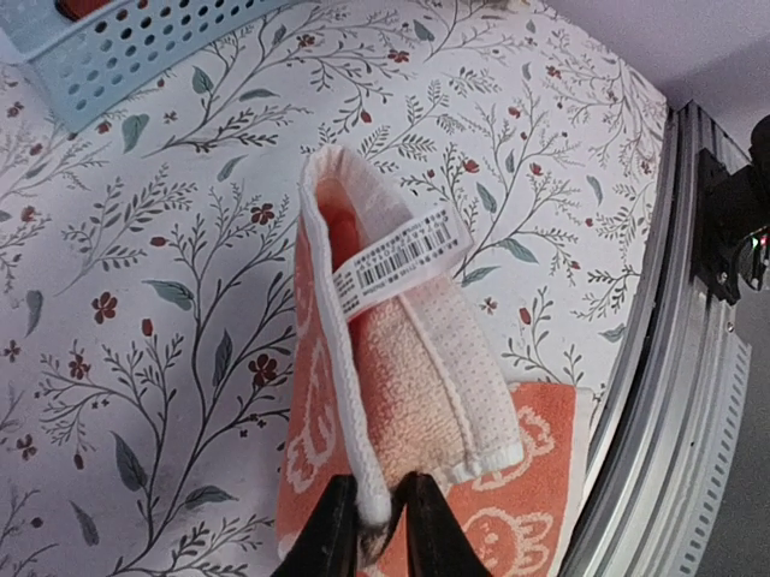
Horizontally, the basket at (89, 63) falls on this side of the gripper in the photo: left
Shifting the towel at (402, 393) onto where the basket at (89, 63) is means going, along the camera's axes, 18cm left, 16cm up and 9cm forward.
